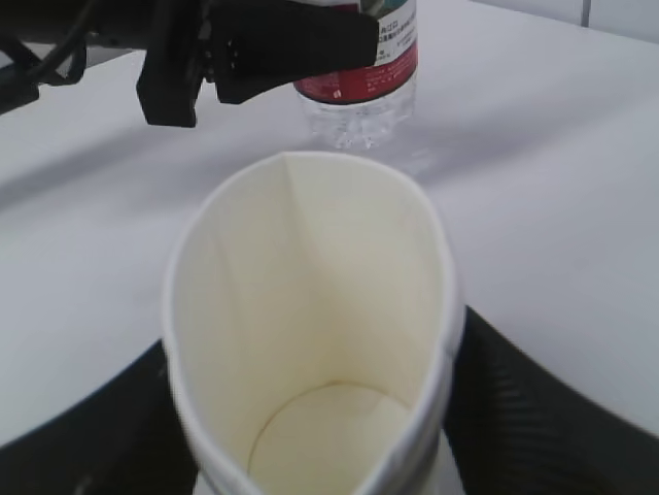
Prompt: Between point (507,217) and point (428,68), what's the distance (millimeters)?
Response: 196 mm

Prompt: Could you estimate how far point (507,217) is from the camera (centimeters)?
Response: 26.4 cm

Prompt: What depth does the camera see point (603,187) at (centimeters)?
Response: 26.5 cm

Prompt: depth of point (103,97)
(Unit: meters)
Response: 0.550 m

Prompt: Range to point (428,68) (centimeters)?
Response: 41.5 cm

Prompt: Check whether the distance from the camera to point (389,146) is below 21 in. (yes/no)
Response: Yes

